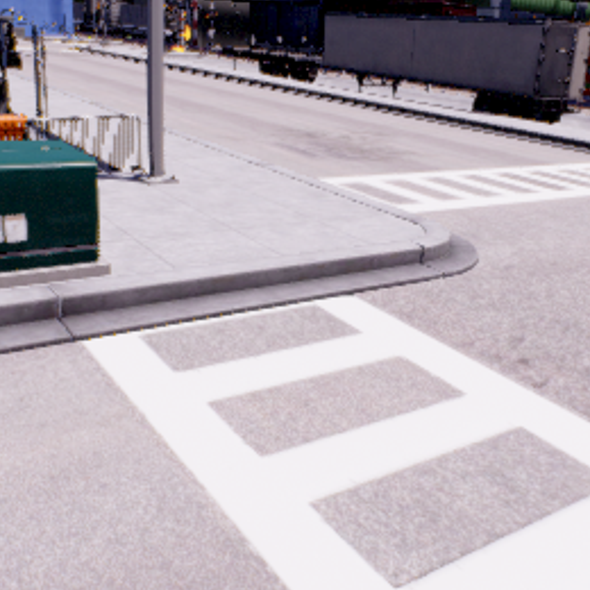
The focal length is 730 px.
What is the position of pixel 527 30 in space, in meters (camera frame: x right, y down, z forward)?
(8.74, -9.88, 26.18)

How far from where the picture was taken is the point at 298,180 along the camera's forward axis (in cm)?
1236

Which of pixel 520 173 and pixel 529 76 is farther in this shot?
pixel 529 76

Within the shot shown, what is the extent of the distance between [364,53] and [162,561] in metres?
34.3

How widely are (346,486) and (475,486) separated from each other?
2.72ft

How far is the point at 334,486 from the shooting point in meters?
4.53

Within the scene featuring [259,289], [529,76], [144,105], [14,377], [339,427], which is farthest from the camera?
[529,76]

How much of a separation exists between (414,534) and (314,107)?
2493 centimetres

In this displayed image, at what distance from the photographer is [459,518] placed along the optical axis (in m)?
4.26

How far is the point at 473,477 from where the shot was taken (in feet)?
15.3

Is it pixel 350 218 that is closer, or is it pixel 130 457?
pixel 130 457

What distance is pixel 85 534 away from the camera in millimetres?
4060

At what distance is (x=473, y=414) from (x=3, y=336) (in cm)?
389

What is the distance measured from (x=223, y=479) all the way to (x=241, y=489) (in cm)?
15

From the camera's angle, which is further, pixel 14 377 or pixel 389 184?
pixel 389 184

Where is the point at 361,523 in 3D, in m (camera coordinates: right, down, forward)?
(0.40, 1.31, 4.20)

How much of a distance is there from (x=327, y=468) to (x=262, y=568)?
100cm

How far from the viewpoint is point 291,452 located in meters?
4.88

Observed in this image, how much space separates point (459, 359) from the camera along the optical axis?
20.9 ft

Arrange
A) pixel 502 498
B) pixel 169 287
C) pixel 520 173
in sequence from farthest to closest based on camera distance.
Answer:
1. pixel 520 173
2. pixel 169 287
3. pixel 502 498

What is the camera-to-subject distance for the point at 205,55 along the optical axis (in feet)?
204

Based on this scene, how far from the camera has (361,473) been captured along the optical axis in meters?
4.67

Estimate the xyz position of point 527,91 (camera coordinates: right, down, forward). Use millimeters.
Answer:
(8857, -7690, 26570)
